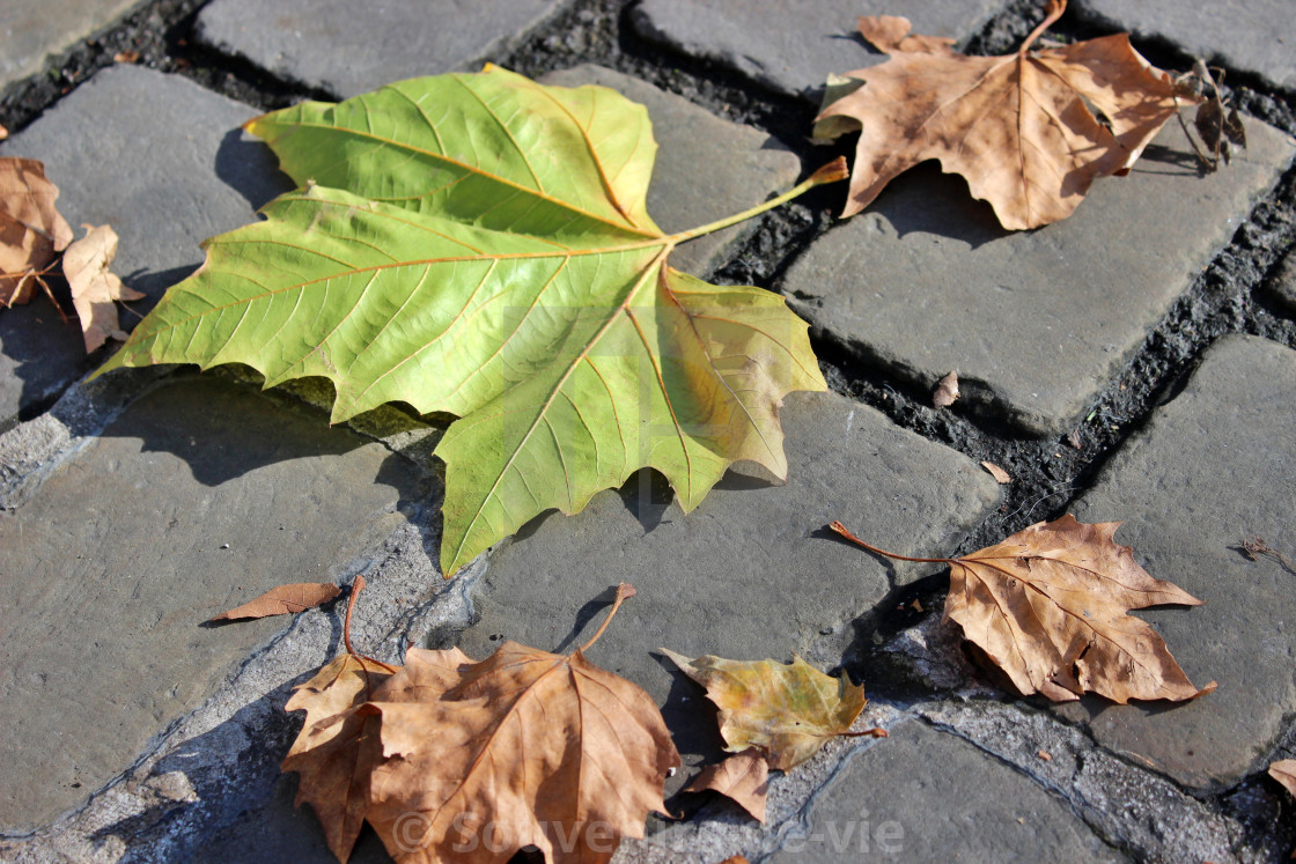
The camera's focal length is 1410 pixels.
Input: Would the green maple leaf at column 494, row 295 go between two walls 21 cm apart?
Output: yes
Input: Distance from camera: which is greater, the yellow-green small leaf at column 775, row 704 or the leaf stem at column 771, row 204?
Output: leaf stem
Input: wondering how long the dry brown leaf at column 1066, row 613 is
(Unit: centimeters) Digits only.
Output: 10.0
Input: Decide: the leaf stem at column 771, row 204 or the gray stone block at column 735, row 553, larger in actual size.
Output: gray stone block
